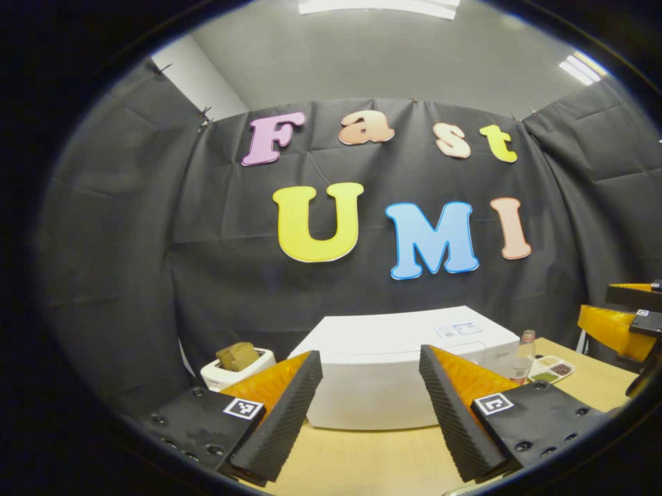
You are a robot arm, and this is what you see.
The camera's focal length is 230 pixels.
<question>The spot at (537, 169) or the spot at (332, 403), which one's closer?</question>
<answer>The spot at (332, 403)</answer>
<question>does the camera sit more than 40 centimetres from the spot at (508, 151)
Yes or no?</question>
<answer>Yes</answer>
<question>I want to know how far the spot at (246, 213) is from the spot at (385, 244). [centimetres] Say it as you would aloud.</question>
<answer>Fifty-seven centimetres</answer>
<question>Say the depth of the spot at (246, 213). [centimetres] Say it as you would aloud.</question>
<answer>Eighty-five centimetres</answer>
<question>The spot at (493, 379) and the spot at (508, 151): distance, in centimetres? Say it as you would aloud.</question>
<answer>One hundred thirty-six centimetres</answer>
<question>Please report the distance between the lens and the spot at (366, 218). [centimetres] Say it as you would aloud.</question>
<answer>Eighty-three centimetres</answer>
